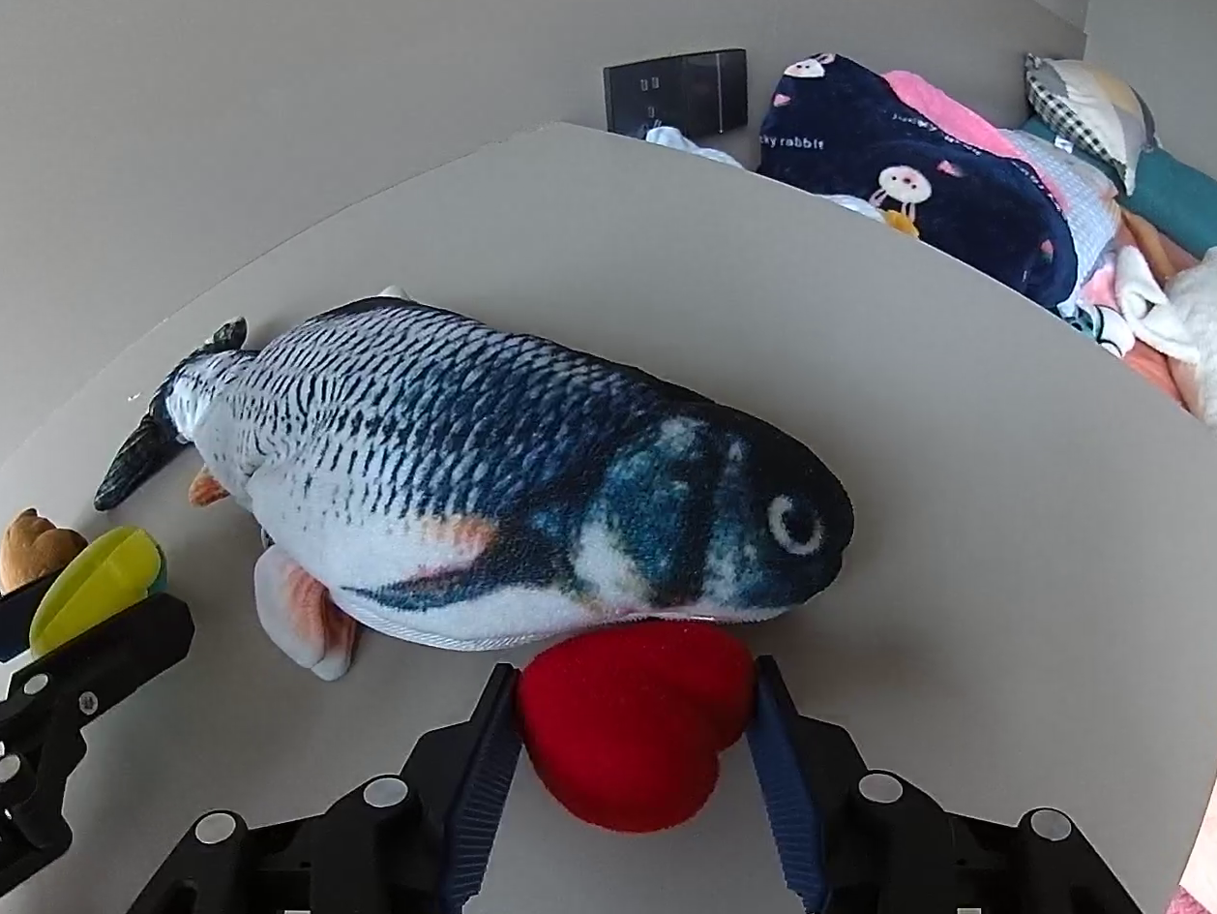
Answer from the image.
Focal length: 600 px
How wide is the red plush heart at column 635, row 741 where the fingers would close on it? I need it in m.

0.041 meters

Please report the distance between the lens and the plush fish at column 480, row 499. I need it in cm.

10.9 centimeters

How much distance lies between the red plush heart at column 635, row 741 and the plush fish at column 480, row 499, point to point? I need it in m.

0.052 meters

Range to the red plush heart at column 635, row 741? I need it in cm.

9.4 centimeters

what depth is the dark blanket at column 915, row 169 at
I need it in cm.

36.1 centimeters

